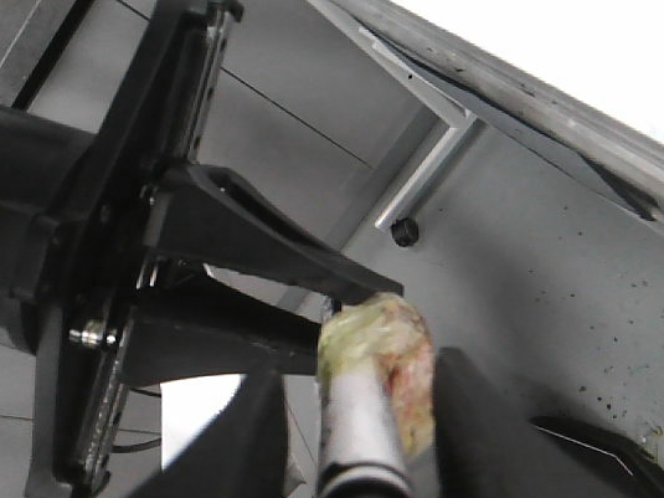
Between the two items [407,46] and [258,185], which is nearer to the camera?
[407,46]

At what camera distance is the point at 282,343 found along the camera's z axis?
7.23 inches

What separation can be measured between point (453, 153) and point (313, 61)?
1.376 ft

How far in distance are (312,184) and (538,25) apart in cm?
102.9

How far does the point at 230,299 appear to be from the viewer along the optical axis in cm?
18.4

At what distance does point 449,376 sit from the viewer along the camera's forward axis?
0.101 metres

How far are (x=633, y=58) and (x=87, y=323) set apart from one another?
0.195 meters

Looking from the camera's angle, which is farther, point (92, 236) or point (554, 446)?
point (92, 236)

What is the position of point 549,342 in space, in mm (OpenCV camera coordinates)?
(395, 169, 1100)

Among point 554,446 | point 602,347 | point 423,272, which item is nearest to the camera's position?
point 554,446

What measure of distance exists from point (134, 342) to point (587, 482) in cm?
13.8

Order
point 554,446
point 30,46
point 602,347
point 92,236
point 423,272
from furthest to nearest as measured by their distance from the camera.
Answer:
point 423,272 > point 602,347 > point 30,46 > point 92,236 > point 554,446

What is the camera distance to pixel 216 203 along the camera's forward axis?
16.5 centimetres

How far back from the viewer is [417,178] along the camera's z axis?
1345 millimetres

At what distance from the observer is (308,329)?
0.642ft

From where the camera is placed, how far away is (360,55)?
1119mm

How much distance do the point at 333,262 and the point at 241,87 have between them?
3.085 feet

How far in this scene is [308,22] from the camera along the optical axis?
1.028 m

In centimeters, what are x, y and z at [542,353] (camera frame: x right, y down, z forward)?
(38.4, 19.0, 110.2)

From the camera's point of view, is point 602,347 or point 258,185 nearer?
point 602,347

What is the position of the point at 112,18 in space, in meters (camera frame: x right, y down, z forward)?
(-0.304, -0.320, 0.853)

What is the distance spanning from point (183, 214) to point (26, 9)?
0.768m

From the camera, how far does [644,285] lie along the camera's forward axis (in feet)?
3.294
